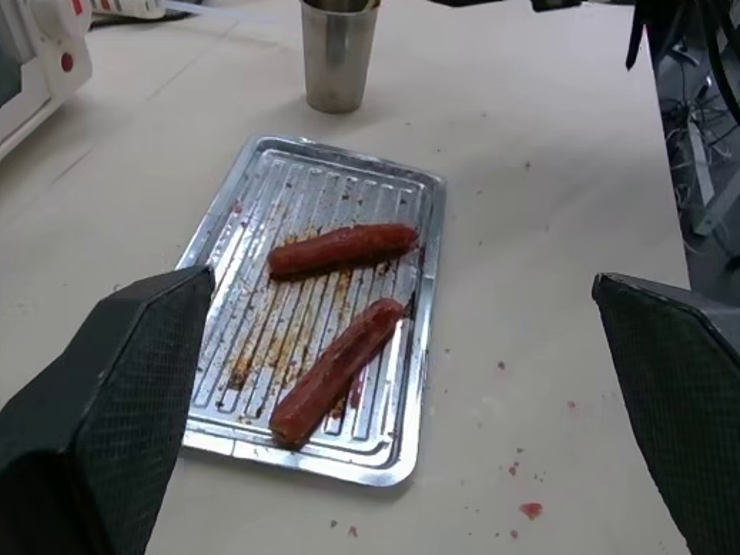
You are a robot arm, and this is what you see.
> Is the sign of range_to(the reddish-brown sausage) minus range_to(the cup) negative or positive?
negative
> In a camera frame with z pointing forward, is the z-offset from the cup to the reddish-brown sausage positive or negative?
negative
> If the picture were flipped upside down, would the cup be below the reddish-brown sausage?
yes
